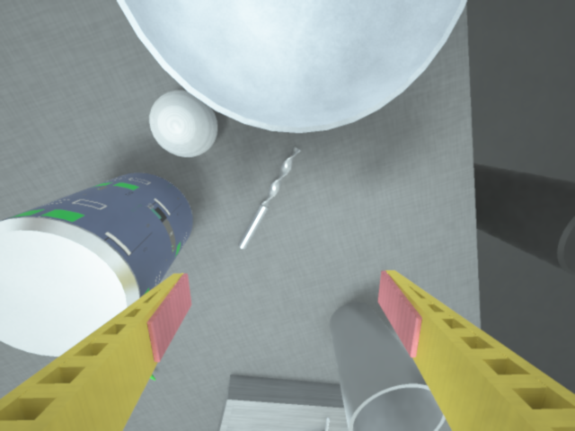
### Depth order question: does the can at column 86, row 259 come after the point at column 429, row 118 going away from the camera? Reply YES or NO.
NO

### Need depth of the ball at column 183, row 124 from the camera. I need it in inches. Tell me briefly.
The distance between the lens and the ball at column 183, row 124 is 6.2 inches.

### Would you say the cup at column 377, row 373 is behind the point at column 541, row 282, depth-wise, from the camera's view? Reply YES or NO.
NO

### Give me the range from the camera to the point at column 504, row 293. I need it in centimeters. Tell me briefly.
From the lens, the point at column 504, row 293 is about 108.8 centimeters away.

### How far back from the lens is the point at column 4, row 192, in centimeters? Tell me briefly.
Looking through the camera, the point at column 4, row 192 is about 19.9 centimeters away.

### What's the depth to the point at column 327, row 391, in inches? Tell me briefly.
From the lens, the point at column 327, row 391 is about 11.6 inches away.

